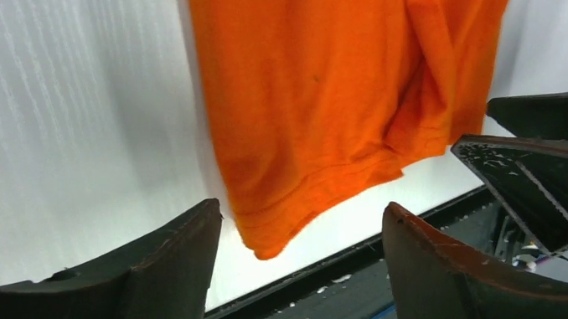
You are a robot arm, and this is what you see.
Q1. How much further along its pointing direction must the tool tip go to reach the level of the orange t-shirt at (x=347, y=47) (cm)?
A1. ~7.8 cm

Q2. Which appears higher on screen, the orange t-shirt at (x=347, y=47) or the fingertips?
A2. The orange t-shirt at (x=347, y=47)

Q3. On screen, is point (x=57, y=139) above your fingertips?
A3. Yes

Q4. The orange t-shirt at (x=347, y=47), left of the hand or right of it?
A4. Right

